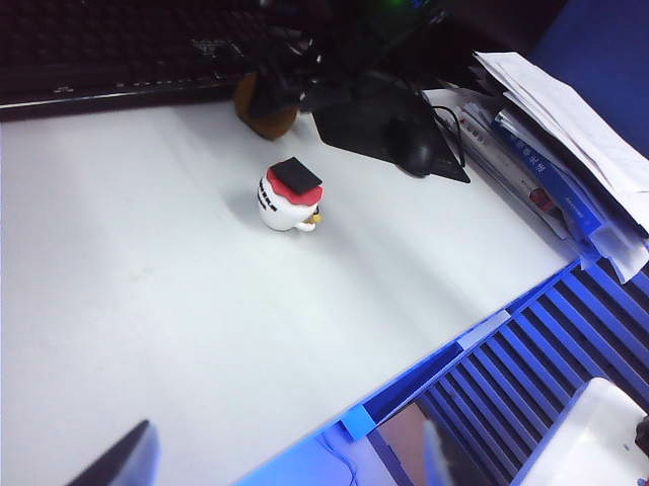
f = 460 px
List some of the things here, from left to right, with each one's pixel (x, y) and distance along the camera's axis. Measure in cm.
- black keyboard: [57, 56], 37.3 cm
- brown round object: [271, 127], 48.6 cm
- white and red figurine: [289, 194], 37.9 cm
- black mouse pad: [357, 126], 63.5 cm
- black computer mouse: [411, 145], 60.9 cm
- white paper stack: [552, 103], 74.7 cm
- blue book: [582, 219], 65.4 cm

